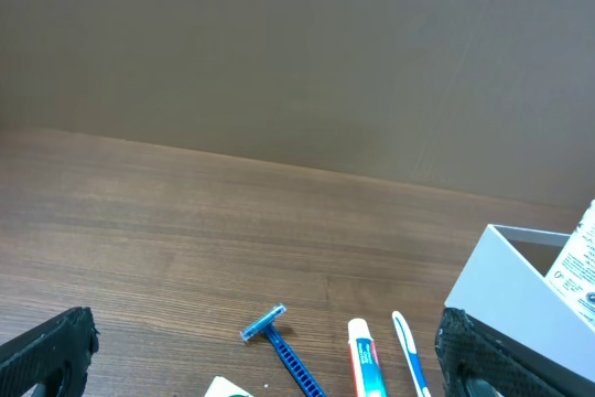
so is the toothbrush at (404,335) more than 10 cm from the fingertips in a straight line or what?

Yes

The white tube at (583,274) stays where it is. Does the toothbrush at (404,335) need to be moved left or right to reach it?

Right

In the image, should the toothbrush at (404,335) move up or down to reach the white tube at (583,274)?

Up

